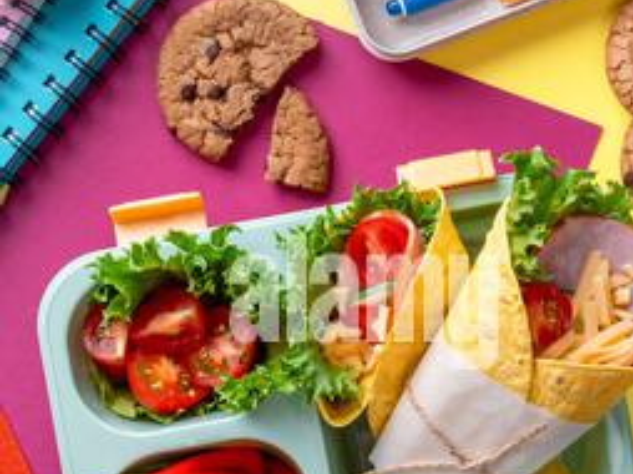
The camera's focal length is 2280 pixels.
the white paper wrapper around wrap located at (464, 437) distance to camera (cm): 77
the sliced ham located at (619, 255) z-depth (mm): 761
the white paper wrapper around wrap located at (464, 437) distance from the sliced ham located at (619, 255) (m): 0.08
